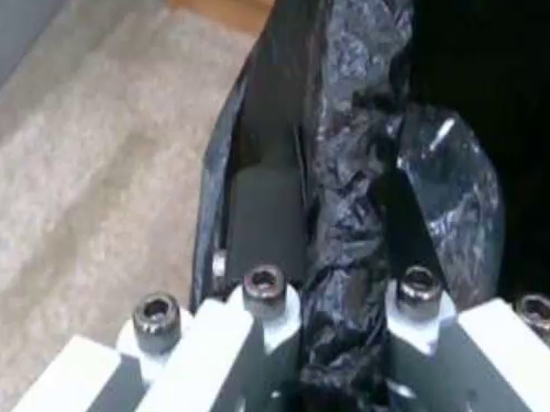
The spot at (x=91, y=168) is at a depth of 62.3 centimetres.
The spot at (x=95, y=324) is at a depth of 51.9 centimetres.
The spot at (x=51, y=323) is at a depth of 51.5 centimetres.
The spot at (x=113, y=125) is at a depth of 66.3 centimetres.
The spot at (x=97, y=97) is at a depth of 68.7 centimetres.
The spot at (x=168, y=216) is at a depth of 59.5 centimetres.
